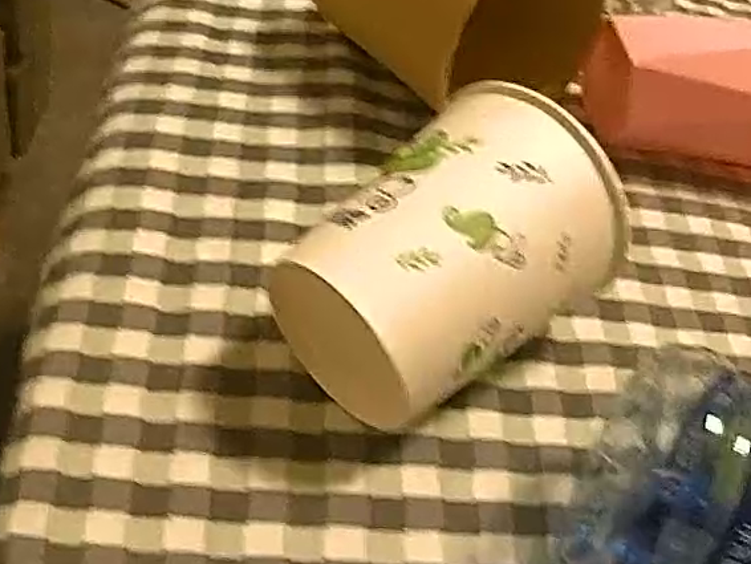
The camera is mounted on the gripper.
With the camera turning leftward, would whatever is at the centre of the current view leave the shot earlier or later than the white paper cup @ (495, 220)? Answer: later
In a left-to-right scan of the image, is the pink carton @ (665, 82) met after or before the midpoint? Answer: after
